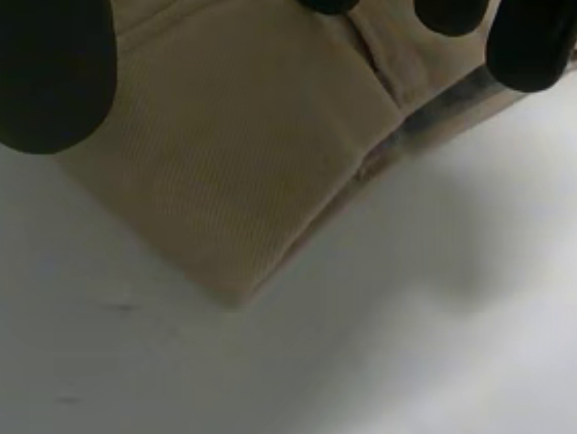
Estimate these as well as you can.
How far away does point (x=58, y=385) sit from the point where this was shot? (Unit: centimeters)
The depth is 10.7 centimeters.
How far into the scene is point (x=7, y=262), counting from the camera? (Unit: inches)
Its depth is about 4.3 inches.
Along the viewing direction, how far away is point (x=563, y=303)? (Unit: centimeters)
Maybe 17.7 centimeters.
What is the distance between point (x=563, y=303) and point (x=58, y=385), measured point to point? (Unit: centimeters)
Best guess: 11.4 centimeters.
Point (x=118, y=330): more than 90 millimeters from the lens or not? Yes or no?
Yes
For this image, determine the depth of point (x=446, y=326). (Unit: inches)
Around 6.0 inches.
